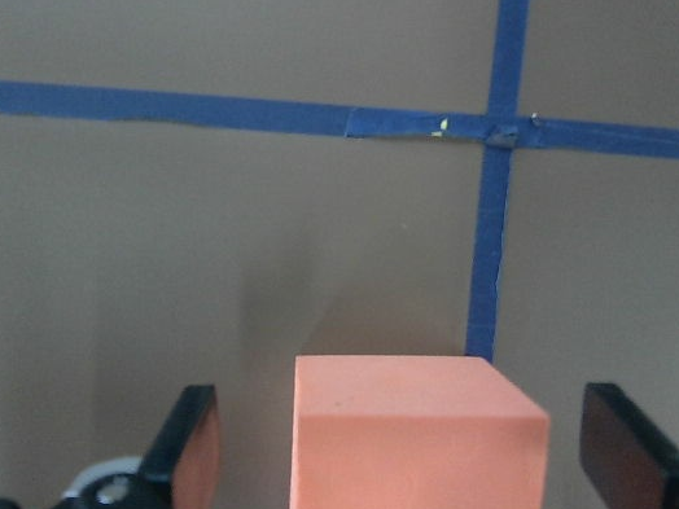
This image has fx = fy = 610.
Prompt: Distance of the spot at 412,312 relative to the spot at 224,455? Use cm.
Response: approximately 7.8 cm

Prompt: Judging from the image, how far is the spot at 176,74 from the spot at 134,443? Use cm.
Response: approximately 11.9 cm

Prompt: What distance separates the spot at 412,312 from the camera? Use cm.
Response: approximately 20.1 cm

